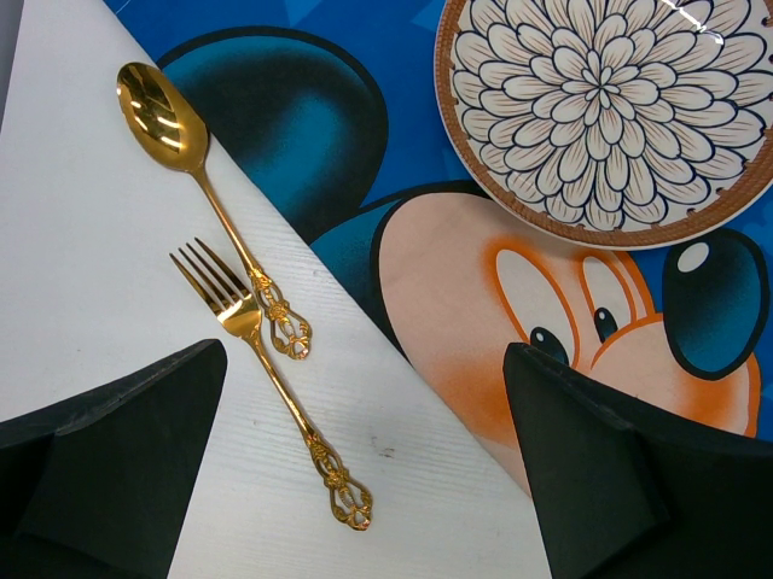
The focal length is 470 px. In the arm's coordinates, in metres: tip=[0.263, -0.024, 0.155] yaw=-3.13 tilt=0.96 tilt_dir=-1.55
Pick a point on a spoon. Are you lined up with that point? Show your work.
Spoon: at (193, 157)
Spot straight below the gripper: (376, 341)
Error right in the picture ~ -0.115 m
Error up in the picture ~ 0.113 m
Picture right, in the arm's axes = (cos(yaw), sin(yaw)) = (cos(-3.13), sin(-3.13)) = (-1.000, -0.012)
Picture up, in the arm's axes = (-sin(yaw), cos(yaw)) = (0.012, -1.000)
Move = error right * picture right + error up * picture up = -0.115 * (-1.000, -0.012) + 0.113 * (0.012, -1.000) = (0.116, -0.112) m
Goal = tip + move = (0.263, -0.024) + (0.116, -0.112) = (0.379, -0.136) m
Distance to move = sqrt(0.116**2 + (-0.112)**2) = 0.161 m
Lined up (within 0.02 m)? 0.161 >= 0.02, so no
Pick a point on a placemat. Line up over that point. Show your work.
Placemat: at (362, 109)
Spot straight below the gripper: (376, 341)
Error right in the picture ~ -0.009 m
Error up in the picture ~ 0.144 m
Picture right, in the arm's axes = (cos(yaw), sin(yaw)) = (cos(-3.13), sin(-3.13)) = (-1.000, -0.012)
Picture up, in the arm's axes = (-sin(yaw), cos(yaw)) = (0.012, -1.000)
Move = error right * picture right + error up * picture up = -0.009 * (-1.000, -0.012) + 0.144 * (0.012, -1.000) = (0.011, -0.144) m
Goal = tip + move = (0.263, -0.024) + (0.011, -0.144) = (0.274, -0.168) m
Distance to move = sqrt(0.011**2 + (-0.144)**2) = 0.144 m
Lined up before the move (within 0.02 m)? 0.144 >= 0.02, so no
